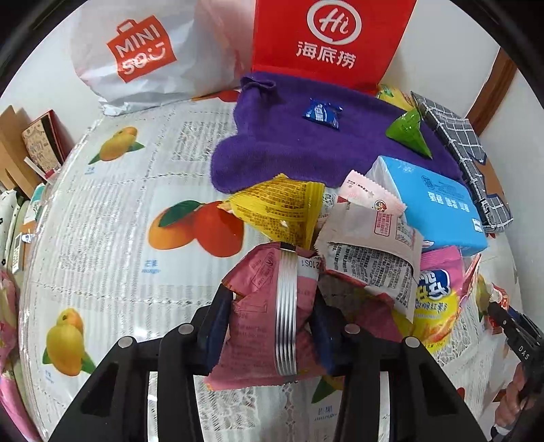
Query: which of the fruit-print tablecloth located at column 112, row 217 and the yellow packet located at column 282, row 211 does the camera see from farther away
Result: The fruit-print tablecloth is the farther one.
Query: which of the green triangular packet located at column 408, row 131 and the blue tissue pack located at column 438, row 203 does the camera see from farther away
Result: The green triangular packet is the farther one.
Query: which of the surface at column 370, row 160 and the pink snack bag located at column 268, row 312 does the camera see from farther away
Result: The surface at column 370, row 160 is the farther one.
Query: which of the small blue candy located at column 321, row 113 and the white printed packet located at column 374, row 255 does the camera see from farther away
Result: The small blue candy is the farther one.
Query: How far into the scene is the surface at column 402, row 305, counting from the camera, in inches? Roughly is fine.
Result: Looks like 4 in.
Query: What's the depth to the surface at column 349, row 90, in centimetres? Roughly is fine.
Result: Roughly 27 cm.
